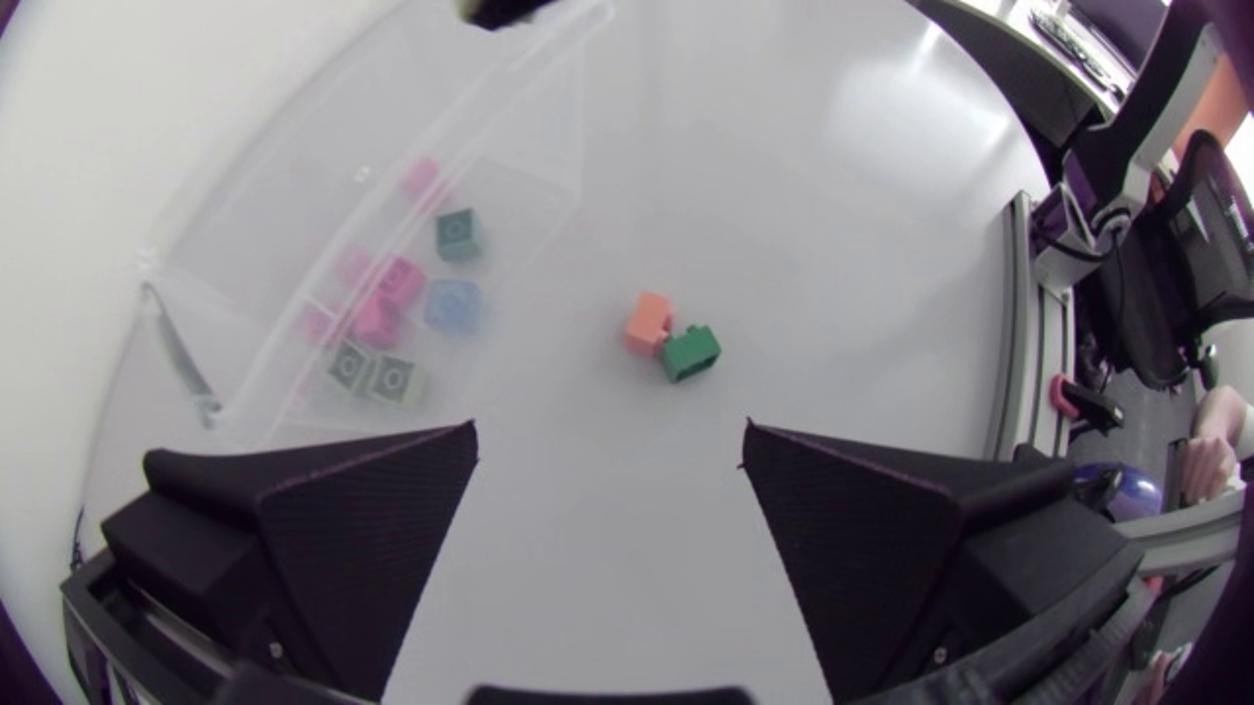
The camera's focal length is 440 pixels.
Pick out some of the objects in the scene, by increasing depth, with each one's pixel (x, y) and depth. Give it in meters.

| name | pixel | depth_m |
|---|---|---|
| pink toy block | [322, 328] | 0.129 |
| pink toy block | [355, 265] | 0.134 |
| pink toy block | [424, 175] | 0.145 |
| pink toy block | [375, 322] | 0.188 |
| pink toy block | [402, 281] | 0.204 |
| teal toy block | [459, 232] | 0.235 |
| green toy block | [686, 355] | 0.263 |
| pink toy block | [647, 328] | 0.270 |

